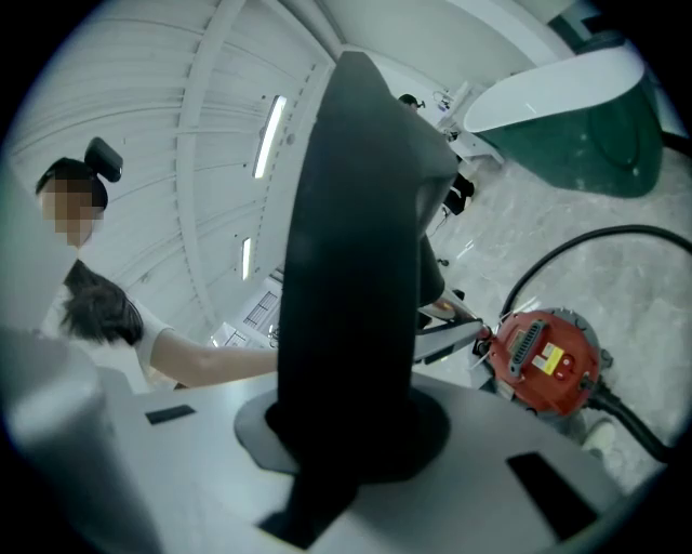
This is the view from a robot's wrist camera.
In camera coordinates, the spot at (x=245, y=194) has a depth of 7.8 feet.
In camera coordinates, the spot at (x=461, y=273) has a depth of 3.8 feet.
In camera coordinates, the spot at (x=217, y=258) has a depth of 8.5 feet.
